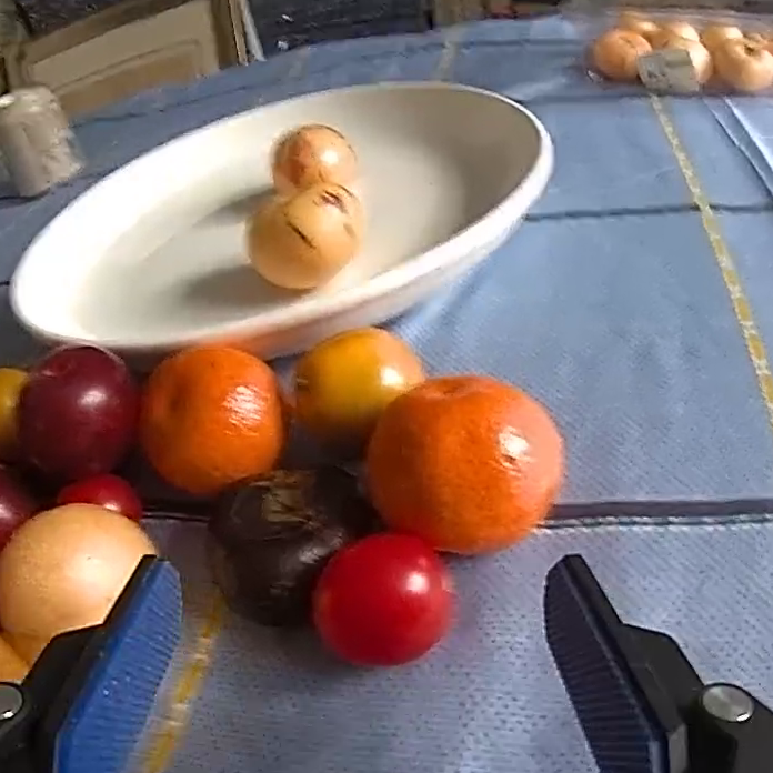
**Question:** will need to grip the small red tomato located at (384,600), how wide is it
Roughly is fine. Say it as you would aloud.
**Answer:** Three centimetres

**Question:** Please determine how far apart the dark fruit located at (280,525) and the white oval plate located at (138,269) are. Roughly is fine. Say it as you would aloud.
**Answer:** Twenty-one centimetres

